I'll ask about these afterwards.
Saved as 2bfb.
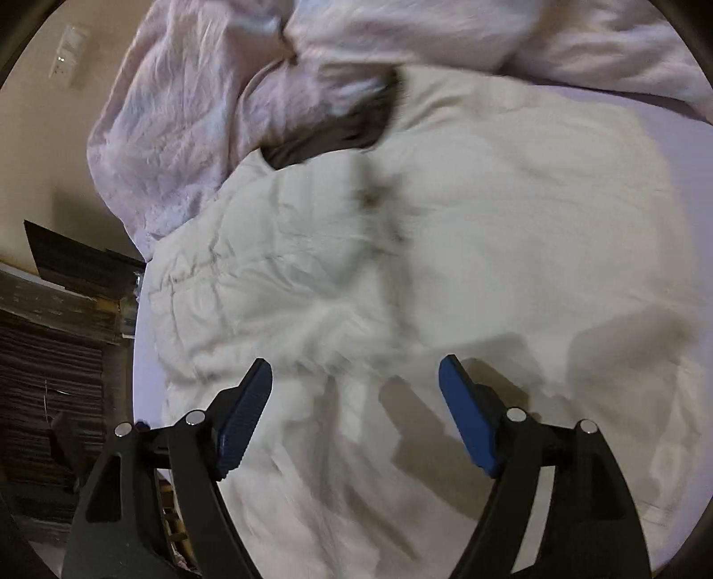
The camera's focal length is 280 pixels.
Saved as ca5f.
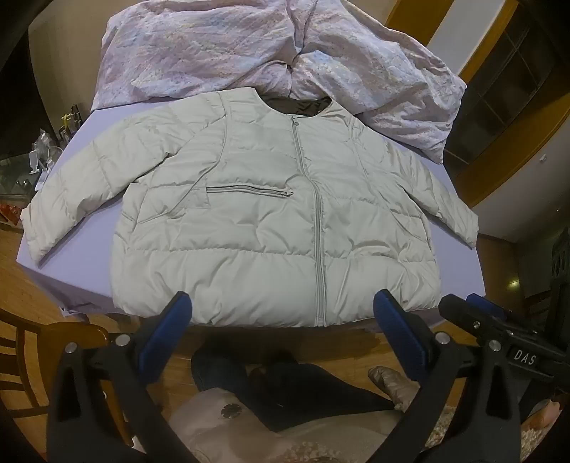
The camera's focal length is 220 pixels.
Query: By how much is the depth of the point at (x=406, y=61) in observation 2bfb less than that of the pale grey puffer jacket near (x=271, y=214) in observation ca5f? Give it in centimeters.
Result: 11.3 cm
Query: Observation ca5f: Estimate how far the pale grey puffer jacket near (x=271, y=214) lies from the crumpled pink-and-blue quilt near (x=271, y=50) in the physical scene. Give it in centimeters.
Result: around 45.2 cm
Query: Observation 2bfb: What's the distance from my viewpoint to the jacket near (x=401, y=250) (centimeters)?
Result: around 19.7 cm
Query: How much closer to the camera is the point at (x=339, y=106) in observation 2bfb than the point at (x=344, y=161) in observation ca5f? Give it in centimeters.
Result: 18.3 cm
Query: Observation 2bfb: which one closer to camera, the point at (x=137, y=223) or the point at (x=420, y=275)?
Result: the point at (x=420, y=275)
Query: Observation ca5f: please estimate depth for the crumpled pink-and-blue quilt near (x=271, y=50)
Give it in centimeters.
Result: around 41.7 cm
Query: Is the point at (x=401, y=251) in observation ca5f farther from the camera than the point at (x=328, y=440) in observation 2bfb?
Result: yes
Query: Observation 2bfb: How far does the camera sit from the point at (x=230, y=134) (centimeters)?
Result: around 29.2 cm
